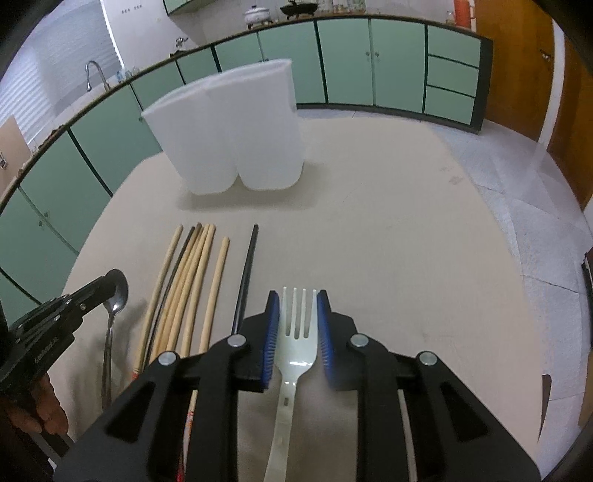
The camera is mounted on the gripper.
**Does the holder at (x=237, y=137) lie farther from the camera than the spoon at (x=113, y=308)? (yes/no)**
Yes.

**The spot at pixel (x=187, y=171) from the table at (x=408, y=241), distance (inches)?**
9.2 inches.

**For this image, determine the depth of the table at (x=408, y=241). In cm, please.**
16.8 centimeters.

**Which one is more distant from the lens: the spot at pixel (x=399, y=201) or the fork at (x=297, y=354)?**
The spot at pixel (x=399, y=201).

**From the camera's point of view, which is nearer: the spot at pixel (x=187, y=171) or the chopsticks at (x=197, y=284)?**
The chopsticks at (x=197, y=284).

